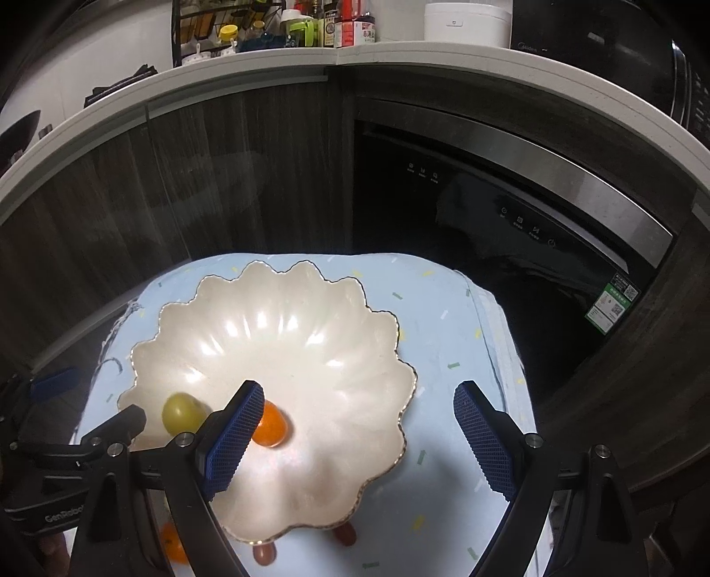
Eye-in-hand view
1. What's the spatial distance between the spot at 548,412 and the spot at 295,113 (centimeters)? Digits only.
76.7
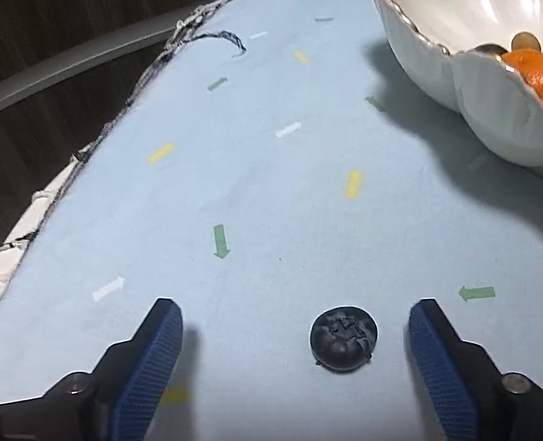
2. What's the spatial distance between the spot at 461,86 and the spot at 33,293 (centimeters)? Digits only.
19.5
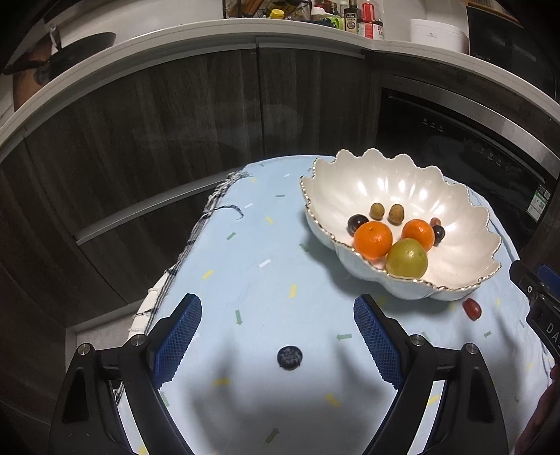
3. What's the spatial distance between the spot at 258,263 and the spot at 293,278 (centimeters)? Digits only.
4.6
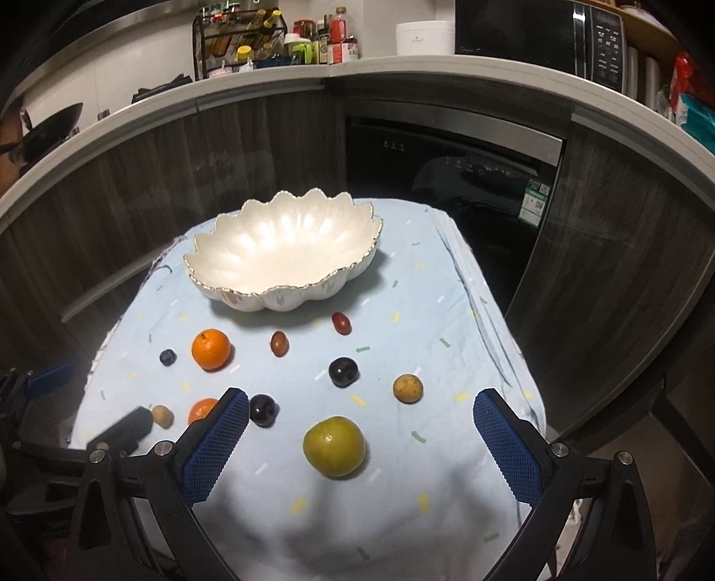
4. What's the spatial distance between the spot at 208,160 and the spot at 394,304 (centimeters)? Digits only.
59.2
